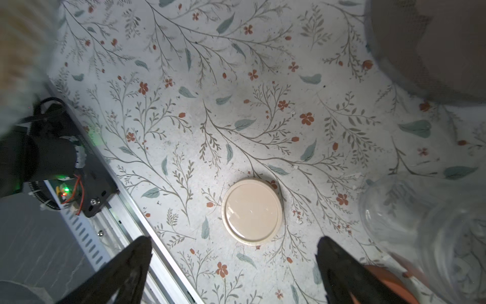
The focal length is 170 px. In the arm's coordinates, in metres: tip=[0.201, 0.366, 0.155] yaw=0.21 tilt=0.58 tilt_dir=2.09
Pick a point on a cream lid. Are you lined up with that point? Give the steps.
Cream lid: pixel (252, 214)
Where the gripper would land: (256, 200)
Offset right in the image: about -0.006 m
Offset up in the image: about -0.017 m
Image right, in the arm's axes = (cos(yaw), sin(yaw)) = (cos(0.21), sin(0.21)) = (0.978, 0.208)
Image up, in the arm's axes = (-sin(yaw), cos(yaw)) = (-0.208, 0.978)
Move = offset right * image right + offset up * image up = -0.006 * (0.978, 0.208) + (-0.017) * (-0.208, 0.978) = (-0.002, -0.018) m
Target = tip + move = (0.201, 0.366) + (-0.002, -0.018) = (0.199, 0.348) m
Distance to move = sqrt((-0.002)^2 + (-0.018)^2) = 0.018 m
Lined up (within 0.02 m)? 0.018 < 0.02, so yes
